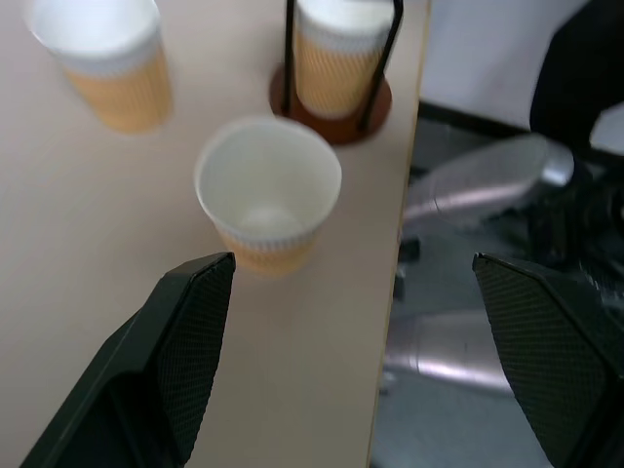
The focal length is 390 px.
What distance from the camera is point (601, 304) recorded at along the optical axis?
0.070 metres

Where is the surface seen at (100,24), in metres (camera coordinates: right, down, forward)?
(-0.146, -0.146, 0.258)

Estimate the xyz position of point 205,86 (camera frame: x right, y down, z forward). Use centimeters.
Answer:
(-9.1, -12.7, 32.0)

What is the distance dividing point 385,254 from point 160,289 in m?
0.221

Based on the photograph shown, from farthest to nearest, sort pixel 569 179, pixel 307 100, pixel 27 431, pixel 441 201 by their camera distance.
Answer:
pixel 441 201 → pixel 569 179 → pixel 307 100 → pixel 27 431

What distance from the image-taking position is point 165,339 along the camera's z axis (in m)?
0.064

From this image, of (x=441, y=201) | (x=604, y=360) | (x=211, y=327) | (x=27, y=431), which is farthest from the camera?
(x=441, y=201)

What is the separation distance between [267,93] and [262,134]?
126mm

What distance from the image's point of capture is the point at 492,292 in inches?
3.82

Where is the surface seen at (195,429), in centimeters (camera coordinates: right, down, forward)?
(-2.3, 3.8, 7.6)

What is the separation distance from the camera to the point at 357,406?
244 millimetres

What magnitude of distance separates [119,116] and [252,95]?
0.106m

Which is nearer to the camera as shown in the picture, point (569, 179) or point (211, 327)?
point (211, 327)

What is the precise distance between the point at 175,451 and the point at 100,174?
0.263 metres

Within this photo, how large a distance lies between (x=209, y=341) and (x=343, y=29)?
207mm

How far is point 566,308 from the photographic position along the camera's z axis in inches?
2.71

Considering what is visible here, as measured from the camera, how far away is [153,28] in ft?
0.760

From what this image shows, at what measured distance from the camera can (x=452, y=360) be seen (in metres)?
0.405

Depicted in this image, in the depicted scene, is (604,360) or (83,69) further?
(83,69)

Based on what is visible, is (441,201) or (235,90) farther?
(441,201)

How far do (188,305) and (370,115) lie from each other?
280 mm

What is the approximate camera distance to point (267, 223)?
271 mm

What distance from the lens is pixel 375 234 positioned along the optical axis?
0.938 ft
